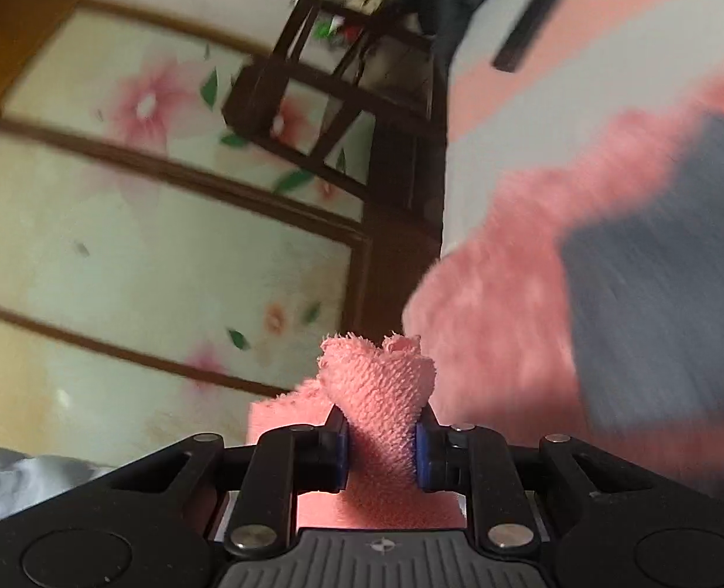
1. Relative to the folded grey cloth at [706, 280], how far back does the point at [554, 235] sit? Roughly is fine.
15 cm
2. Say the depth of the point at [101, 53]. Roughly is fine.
140 cm
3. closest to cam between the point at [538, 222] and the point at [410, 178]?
The point at [538, 222]
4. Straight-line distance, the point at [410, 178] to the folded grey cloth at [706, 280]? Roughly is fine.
140 cm
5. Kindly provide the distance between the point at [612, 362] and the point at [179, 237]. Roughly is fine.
147 cm
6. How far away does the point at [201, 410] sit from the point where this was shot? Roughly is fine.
133 cm
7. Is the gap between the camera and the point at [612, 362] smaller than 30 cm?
Yes
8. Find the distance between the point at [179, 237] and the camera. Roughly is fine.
143 cm
